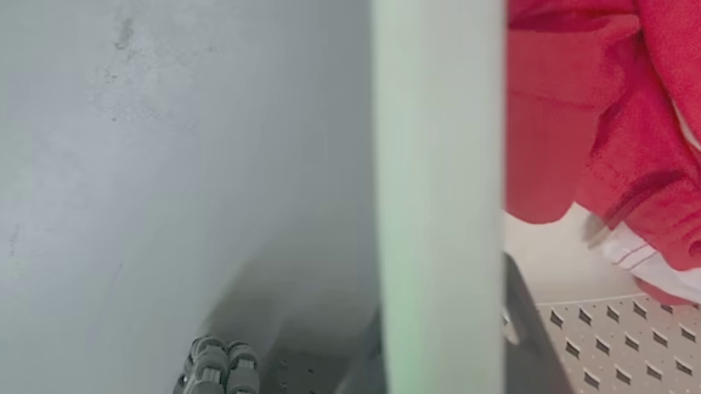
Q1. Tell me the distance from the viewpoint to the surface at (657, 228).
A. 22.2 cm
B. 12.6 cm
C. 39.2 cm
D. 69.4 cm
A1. A

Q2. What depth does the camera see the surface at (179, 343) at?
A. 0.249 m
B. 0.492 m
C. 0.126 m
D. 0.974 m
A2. B

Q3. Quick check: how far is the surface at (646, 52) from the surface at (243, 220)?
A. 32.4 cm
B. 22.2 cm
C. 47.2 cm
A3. A

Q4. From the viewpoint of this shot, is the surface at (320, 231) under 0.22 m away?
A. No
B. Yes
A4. A

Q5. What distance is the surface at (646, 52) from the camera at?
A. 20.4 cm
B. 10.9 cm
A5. A

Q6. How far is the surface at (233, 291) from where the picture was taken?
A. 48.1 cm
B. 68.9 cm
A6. A

